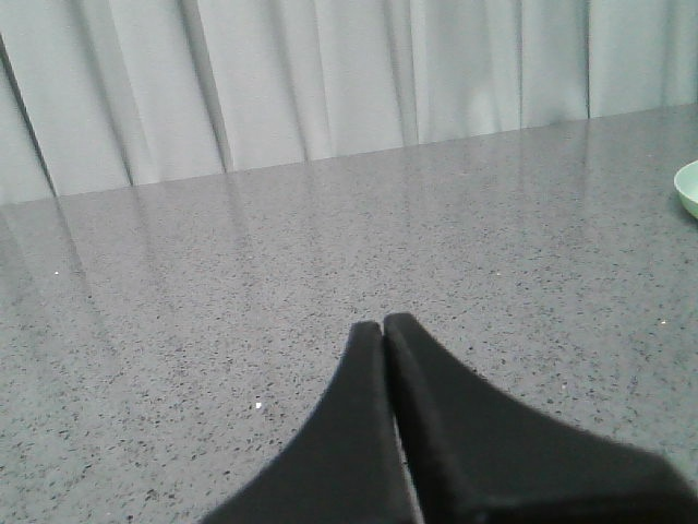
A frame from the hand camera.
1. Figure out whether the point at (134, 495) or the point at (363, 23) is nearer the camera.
The point at (134, 495).
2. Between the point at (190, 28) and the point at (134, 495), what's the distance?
About 0.560 m.
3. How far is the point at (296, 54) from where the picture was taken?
About 0.674 m.
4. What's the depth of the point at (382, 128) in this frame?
About 0.706 m.
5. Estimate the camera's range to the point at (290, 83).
About 0.686 m.
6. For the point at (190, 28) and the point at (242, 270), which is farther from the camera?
The point at (190, 28).
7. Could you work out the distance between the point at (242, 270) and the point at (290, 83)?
About 0.317 m.
